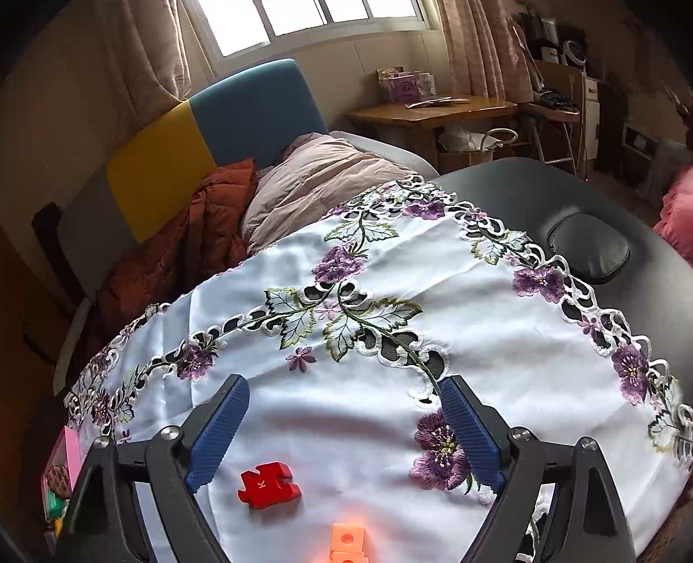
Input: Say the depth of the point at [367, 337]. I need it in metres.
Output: approx. 0.239 m
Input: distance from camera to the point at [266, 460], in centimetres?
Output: approx. 17.6 cm
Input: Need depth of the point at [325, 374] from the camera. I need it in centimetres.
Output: approx. 22.3 cm
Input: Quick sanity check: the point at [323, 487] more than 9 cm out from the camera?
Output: yes
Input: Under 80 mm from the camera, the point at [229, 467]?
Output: no
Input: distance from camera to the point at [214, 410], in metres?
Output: approx. 0.080 m
